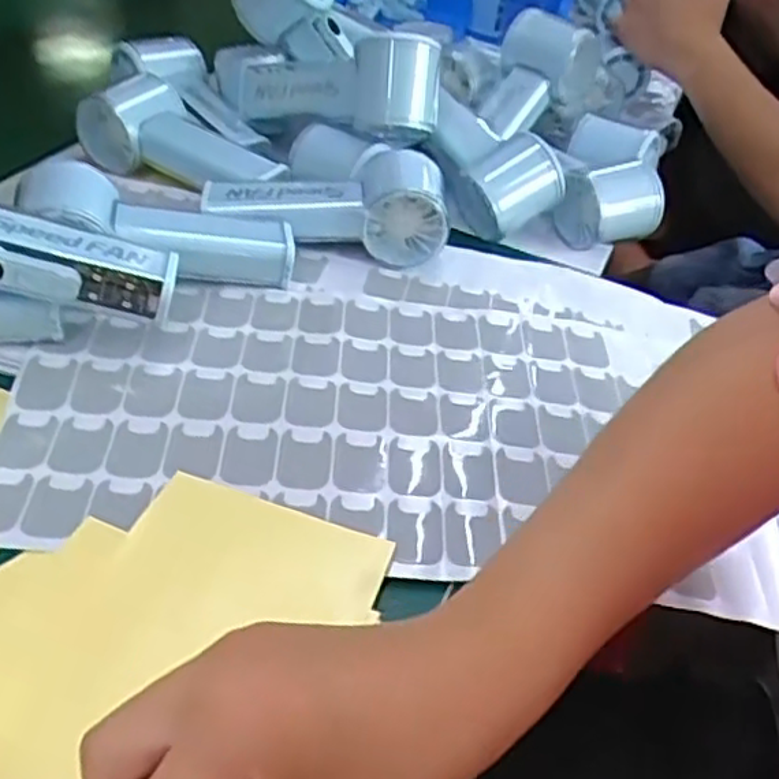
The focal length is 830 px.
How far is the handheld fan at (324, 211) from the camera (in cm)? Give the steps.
Edges: (202, 209), (438, 169)
True span ≈ 15.4 cm
Span in the image = sqrt((438 - 202)^2 + (209 - 169)^2) = 239 px
Distance from the camera = focal length * true span / span in the image = 830 * 15.4 / 239 = 53.5 cm
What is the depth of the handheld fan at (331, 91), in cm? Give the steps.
Edges: (241, 73), (438, 97)
True span ≈ 14.0 cm
Span in the image = sqrt((438 - 241)^2 + (97 - 73)^2) = 198 px
Distance from the camera = focal length * true span / span in the image = 830 * 14.0 / 198 = 58.7 cm
